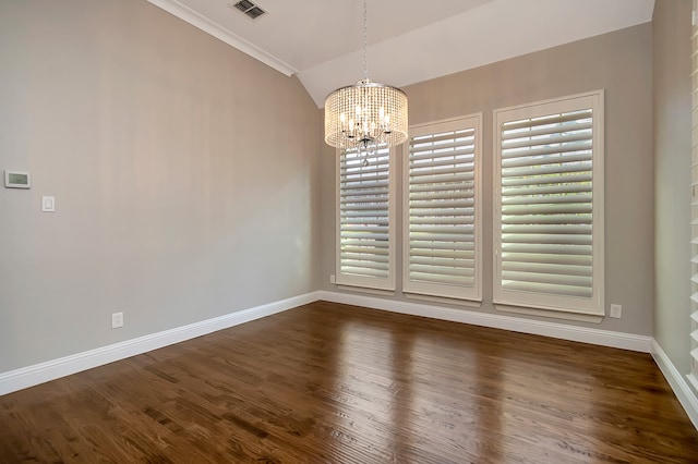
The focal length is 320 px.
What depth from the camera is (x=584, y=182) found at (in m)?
2.98

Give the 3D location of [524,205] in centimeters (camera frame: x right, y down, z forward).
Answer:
(176, -27, 326)

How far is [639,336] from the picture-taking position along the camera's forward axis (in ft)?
9.23

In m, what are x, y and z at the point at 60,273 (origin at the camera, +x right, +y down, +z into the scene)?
(-2.14, 0.31, 2.40)

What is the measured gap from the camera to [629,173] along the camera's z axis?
2.83 metres

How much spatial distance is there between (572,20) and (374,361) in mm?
3469

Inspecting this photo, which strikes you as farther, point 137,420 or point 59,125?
point 59,125

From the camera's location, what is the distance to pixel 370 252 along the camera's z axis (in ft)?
14.2

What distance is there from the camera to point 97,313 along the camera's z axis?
8.50 ft

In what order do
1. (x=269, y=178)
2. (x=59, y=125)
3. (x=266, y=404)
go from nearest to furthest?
(x=266, y=404)
(x=59, y=125)
(x=269, y=178)

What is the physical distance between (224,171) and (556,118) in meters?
3.40

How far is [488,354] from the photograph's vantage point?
9.11ft

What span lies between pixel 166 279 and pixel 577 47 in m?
4.42

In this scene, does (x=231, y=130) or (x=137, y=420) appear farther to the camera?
(x=231, y=130)

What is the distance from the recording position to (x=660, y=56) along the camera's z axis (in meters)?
2.48

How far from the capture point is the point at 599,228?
292 cm

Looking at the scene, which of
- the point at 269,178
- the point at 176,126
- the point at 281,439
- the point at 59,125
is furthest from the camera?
the point at 269,178

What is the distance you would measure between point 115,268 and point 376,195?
2.92 m

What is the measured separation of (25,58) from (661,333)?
5028 millimetres

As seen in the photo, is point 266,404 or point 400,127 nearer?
point 266,404

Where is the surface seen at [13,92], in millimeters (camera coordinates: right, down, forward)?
(-2266, -947, 2189)

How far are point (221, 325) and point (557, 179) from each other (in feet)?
12.2

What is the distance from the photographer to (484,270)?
138 inches
